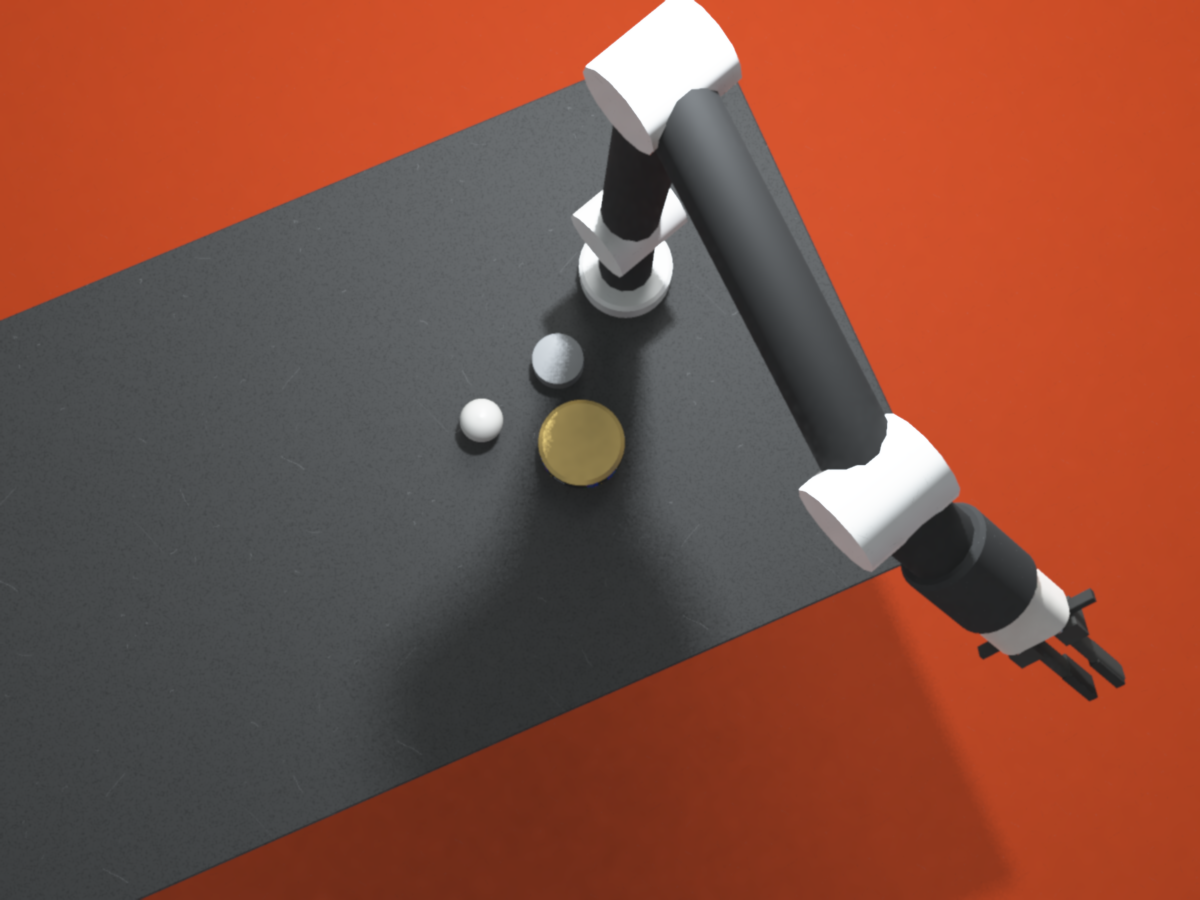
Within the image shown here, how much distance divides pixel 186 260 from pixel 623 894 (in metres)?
1.194

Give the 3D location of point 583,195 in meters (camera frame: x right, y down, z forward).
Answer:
(-0.017, -0.262, 1.607)

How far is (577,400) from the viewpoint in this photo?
154.4cm

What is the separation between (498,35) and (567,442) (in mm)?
1173

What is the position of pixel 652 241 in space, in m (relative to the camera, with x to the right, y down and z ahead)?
(0.047, -0.185, 1.389)

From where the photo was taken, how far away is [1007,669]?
2352 mm

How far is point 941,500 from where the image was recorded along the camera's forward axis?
39.75 inches

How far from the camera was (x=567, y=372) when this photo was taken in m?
1.552

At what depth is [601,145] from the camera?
1.615 metres

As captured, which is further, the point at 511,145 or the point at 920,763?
the point at 920,763

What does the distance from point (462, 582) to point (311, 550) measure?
0.154 m

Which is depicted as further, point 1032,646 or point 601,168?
point 601,168

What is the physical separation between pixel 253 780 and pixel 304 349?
0.429 m

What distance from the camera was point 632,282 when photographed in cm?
152.4

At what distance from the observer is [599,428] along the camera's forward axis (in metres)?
1.536

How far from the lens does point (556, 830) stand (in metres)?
2.316

